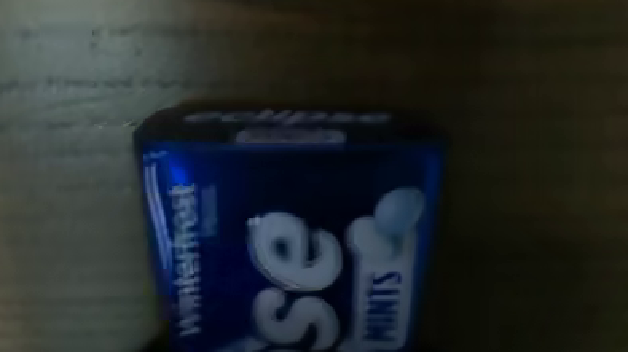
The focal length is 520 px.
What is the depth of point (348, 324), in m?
0.071
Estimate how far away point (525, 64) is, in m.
0.082
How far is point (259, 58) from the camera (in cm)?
8.1
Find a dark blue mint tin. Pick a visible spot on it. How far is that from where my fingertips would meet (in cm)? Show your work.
Where the fingertips would meet: pixel (295, 339), depth ≈ 9.9 cm
Dark blue mint tin: pixel (290, 191), depth ≈ 6.6 cm
Ahead = object depth - fingertip depth = 6.6 - 9.9 = -3.3 cm
Right of the fingertips ≈ -0.1 cm
Down from the fingertips ≈ -2.9 cm
Straight-line distance = √(ahead² + right² + down²) = √((-3.3)² + (-0.1)² + (-2.9)²) = 4.4 cm
